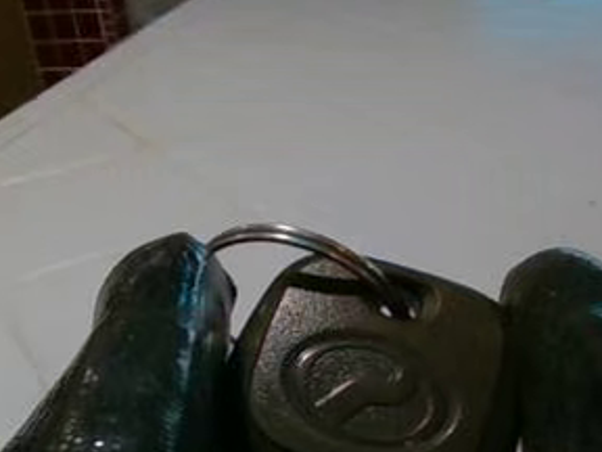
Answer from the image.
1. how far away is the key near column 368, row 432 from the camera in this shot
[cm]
8.4 centimetres
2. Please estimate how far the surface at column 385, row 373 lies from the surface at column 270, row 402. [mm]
13 millimetres
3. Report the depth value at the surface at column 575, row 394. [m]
0.077 metres
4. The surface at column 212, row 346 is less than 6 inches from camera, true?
yes
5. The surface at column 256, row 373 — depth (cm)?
8.9 centimetres
